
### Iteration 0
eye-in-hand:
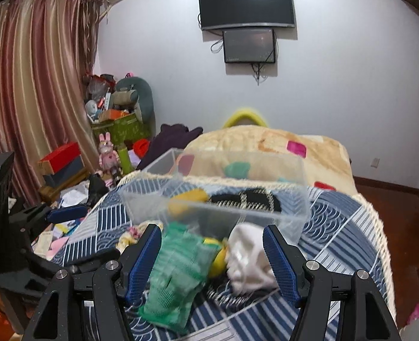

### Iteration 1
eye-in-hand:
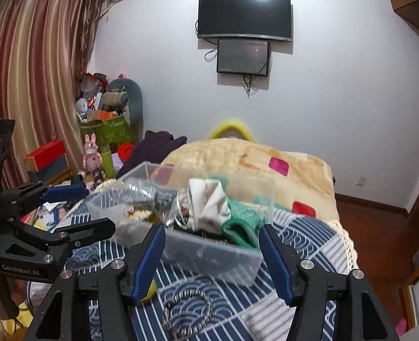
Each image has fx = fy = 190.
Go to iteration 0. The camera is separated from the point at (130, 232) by 0.23 m.
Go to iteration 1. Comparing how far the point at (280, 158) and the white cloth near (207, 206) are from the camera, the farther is the point at (280, 158).
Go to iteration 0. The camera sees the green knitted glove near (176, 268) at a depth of 0.15 m.
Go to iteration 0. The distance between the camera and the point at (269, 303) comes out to 0.15 m.
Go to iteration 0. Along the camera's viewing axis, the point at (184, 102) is 1.62 m out.
